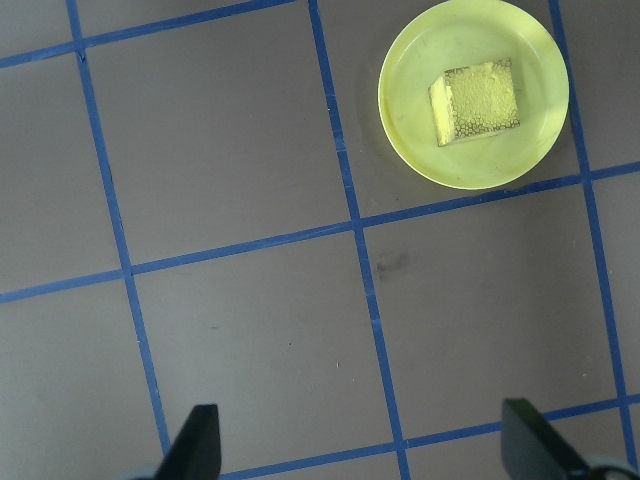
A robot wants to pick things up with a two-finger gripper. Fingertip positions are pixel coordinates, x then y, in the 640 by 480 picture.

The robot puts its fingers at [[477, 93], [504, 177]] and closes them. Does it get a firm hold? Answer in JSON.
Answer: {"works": false, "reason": "finger_hits_object"}

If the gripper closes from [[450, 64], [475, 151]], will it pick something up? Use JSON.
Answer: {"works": true}

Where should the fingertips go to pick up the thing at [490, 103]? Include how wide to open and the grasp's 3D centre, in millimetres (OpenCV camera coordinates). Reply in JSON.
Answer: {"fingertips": [[458, 63], [489, 148]], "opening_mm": 84, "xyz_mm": [140, -124, 430]}

